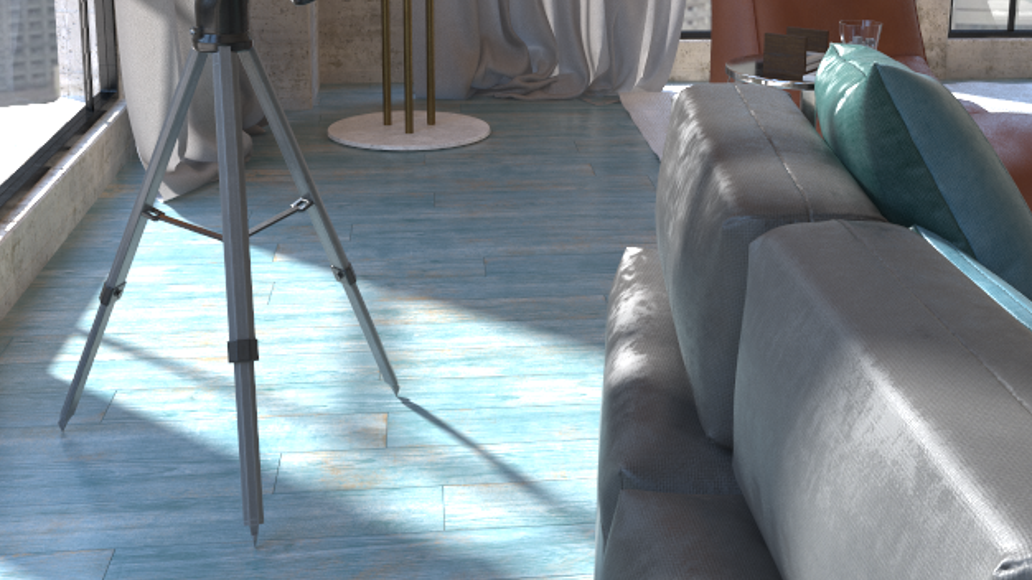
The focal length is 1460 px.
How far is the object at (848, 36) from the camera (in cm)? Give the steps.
Endpoints: (766, 63), (878, 45)
Real size ≈ 23.9 cm
Size in the image = sqrt((878 - 766)^2 + (63 - 45)^2) = 113 px
Depth = focal length * real size / size in the image = 1460 * 23.9 / 113 = 308.8 cm
